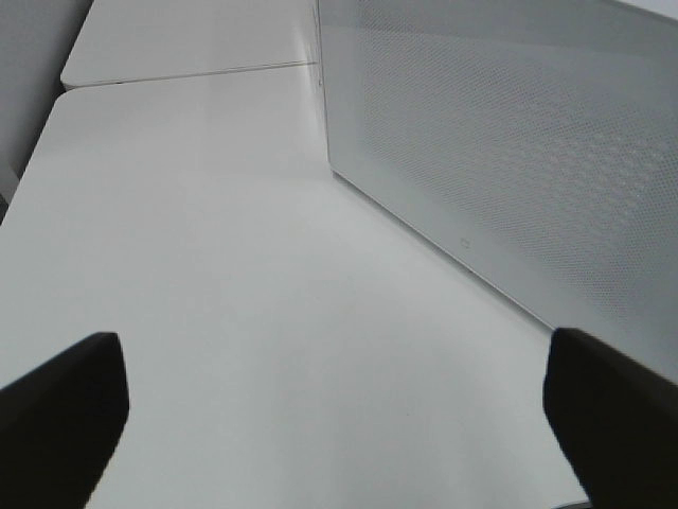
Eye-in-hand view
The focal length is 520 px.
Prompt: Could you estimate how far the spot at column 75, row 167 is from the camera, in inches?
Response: 21.9 inches

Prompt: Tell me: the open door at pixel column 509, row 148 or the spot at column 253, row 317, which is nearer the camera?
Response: the open door at pixel column 509, row 148

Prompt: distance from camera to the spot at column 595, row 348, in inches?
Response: 4.2 inches

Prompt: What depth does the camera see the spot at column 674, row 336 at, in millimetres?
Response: 295 millimetres

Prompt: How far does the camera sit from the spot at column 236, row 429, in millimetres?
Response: 359 millimetres

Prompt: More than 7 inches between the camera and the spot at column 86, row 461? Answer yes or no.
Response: no

